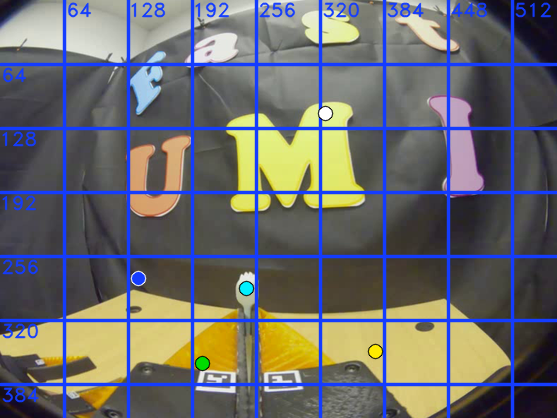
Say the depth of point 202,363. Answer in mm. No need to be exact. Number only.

73

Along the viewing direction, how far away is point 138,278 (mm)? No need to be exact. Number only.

730

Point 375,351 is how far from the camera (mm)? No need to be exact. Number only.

384

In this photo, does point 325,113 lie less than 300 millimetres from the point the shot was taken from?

Nope

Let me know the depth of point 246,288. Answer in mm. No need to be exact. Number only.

134

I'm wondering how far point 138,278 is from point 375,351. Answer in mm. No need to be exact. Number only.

854

